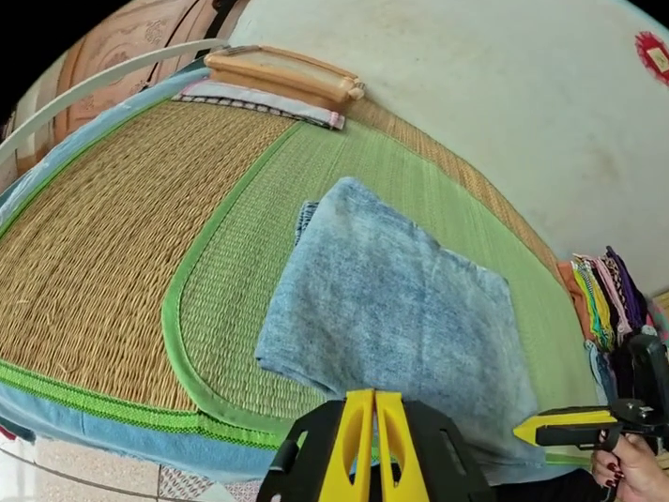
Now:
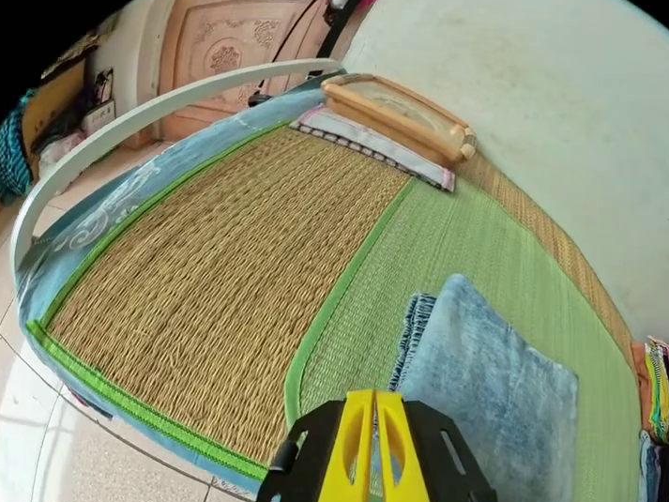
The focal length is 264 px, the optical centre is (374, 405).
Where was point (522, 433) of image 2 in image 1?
[453, 319]
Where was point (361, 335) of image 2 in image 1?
[246, 250]
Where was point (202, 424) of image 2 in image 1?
[77, 375]
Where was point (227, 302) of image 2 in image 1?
[102, 249]
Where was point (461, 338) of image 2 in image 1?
[352, 226]
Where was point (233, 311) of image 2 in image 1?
[107, 255]
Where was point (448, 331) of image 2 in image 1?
[335, 218]
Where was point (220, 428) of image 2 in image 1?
[95, 374]
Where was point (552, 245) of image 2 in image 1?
[457, 173]
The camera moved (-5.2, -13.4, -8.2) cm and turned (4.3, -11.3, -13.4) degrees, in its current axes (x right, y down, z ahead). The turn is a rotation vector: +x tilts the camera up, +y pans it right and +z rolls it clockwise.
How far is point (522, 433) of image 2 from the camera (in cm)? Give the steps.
In image 1: (453, 319)
Lens distortion: too large to triangulate
Depth by eye ≈ 52.0 cm
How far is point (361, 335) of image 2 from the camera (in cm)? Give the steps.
In image 1: (246, 250)
Lens distortion: too large to triangulate
Depth by eye ≈ 51.3 cm
